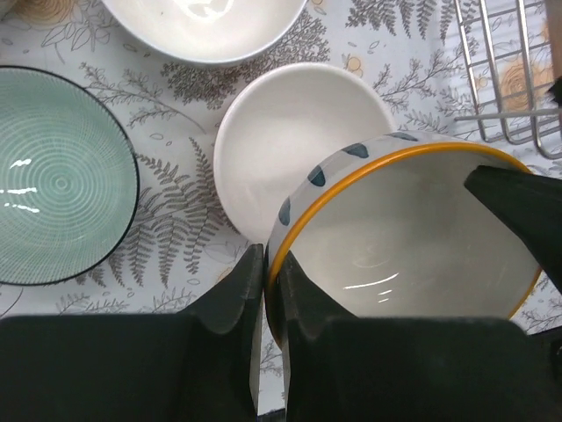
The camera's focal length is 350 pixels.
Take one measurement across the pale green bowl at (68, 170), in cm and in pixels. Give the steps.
Physical size ≈ 10.3 cm
Edges: (69, 81), (69, 278)
Size in the image = 278 − 81 = 197 px
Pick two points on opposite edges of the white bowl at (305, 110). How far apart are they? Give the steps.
Physical size ≈ 10.7 cm
Edges: (219, 196), (356, 76)
Size in the image = √((356 − 219)² + (196 − 76)²) = 182 px
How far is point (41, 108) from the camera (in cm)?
19.3
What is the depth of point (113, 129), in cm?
18.6
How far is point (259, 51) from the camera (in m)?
0.18
